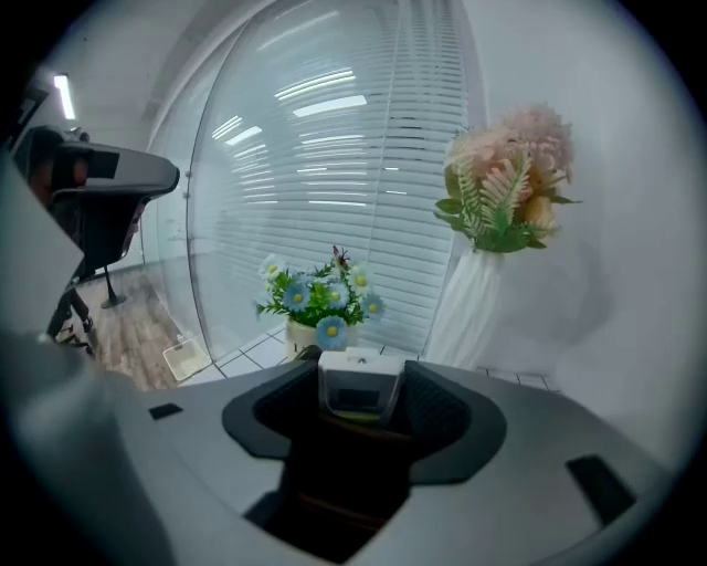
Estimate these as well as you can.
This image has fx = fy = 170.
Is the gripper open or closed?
It looks open
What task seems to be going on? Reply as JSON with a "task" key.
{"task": "possibly handling or arranging artificial flowers"}
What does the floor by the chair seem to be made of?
Wood or wood-look planks
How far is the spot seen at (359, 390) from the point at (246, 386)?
6.3 cm.
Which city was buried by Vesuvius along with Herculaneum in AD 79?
Pompeii was buried along with Herculaneum when Vesuvius erupted in AD 79.
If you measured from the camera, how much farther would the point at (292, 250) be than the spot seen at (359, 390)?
31.4 cm.
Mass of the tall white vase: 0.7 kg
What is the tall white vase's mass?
The tall white vase has a mass of 0.7 kg.
